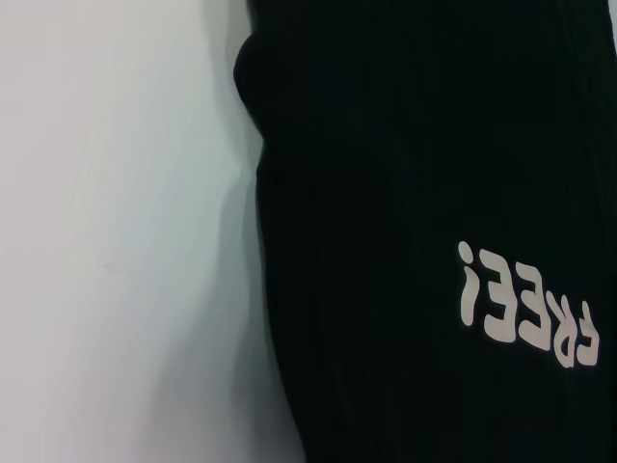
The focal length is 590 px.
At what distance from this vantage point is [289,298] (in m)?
0.230

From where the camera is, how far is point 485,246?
14.09 inches

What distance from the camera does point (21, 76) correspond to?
18.4 cm

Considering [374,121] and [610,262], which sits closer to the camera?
[374,121]

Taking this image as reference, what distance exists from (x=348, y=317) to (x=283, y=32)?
129 millimetres

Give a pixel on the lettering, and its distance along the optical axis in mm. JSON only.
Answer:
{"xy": [536, 308], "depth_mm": 379}

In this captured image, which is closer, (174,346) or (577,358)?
(174,346)

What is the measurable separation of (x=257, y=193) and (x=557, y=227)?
287mm

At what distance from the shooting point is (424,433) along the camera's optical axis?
26.7 cm

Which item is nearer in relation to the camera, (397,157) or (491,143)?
(397,157)

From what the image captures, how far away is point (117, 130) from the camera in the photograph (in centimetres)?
20.2

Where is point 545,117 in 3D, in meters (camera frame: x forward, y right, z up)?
(0.475, 0.195, 0.095)

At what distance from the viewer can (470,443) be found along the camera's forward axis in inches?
11.52

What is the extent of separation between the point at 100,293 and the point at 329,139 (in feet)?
0.388

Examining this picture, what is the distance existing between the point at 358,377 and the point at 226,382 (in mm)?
61

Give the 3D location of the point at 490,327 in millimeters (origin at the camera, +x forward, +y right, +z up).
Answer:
(334, 106, -52)

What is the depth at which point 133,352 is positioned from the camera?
185 millimetres

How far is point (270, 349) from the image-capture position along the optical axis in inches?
8.79
